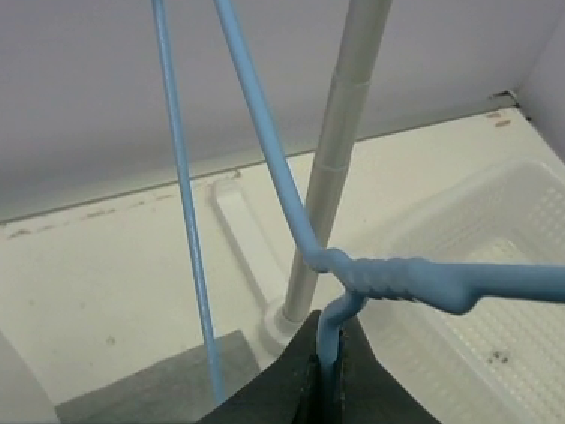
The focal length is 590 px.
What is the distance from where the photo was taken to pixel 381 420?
0.080 metres

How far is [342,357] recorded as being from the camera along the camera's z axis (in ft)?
0.365

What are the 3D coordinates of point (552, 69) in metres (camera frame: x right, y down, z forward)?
(0.398, -0.212, 0.835)

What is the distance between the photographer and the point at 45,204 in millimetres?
642

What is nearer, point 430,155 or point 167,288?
point 167,288

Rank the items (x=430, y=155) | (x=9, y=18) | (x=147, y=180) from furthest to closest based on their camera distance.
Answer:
(x=430, y=155) > (x=147, y=180) > (x=9, y=18)

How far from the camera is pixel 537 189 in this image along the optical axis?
63.3 cm

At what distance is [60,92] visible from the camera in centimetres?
58.3

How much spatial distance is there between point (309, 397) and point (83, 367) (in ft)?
1.595

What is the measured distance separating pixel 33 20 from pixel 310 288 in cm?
31.7

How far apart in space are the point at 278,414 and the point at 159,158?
0.630 meters

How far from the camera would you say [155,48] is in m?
0.587

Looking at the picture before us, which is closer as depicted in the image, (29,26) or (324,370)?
(324,370)

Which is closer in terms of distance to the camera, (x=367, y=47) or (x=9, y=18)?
(x=367, y=47)

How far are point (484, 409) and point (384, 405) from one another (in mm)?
493

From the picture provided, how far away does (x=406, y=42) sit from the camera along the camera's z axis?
0.713 metres

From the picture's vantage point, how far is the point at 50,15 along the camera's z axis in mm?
524

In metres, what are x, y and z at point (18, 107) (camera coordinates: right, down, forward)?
(-0.239, -0.095, 0.578)

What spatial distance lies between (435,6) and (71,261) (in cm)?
49.0

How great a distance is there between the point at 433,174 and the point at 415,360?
268 mm

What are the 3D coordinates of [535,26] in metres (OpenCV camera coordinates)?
(0.352, -0.259, 0.792)

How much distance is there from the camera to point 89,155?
65.4 centimetres

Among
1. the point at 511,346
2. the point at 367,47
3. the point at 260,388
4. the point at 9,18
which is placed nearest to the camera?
the point at 260,388
